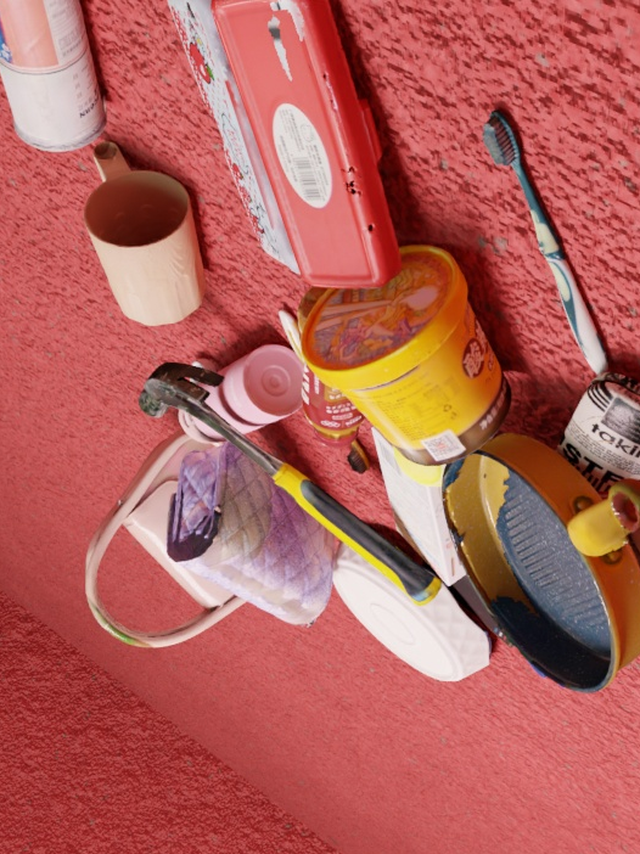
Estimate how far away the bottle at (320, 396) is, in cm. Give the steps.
Edge pixels: (304, 295), (347, 443)
Physical size across the view ≈ 12.5 cm
Size in pixels = √((347 - 304)² + (443 - 295)²) = 154 px
Focal length ≈ 1120 px
Depth = focal length × physical size / size in pixels = 1120 × 12.5 / 154 = 90.9 cm
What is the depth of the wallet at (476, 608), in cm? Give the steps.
Edge pixels: (463, 576), (504, 643)
Physical size across the view ≈ 7.6 cm
Size in pixels = √((504 - 463)² + (643 - 576)²) = 79 px
Depth = focal length × physical size / size in pixels = 1120 × 7.6 / 79 = 107.7 cm
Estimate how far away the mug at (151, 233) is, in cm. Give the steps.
Edge pixels: (111, 142), (149, 326)
Physical size across the view ≈ 15.8 cm
Size in pixels = √((149 - 111)² + (326 - 142)²) = 188 px
Depth = focal length × physical size / size in pixels = 1120 × 15.8 / 188 = 94.1 cm
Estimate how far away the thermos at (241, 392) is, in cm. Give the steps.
Edge pixels: (185, 431), (302, 364)
Physical size across the view ≈ 12.8 cm
Size in pixels = √((302 - 185)² + (431 - 364)²) = 135 px
Depth = focal length × physical size / size in pixels = 1120 × 12.8 / 135 = 106.2 cm
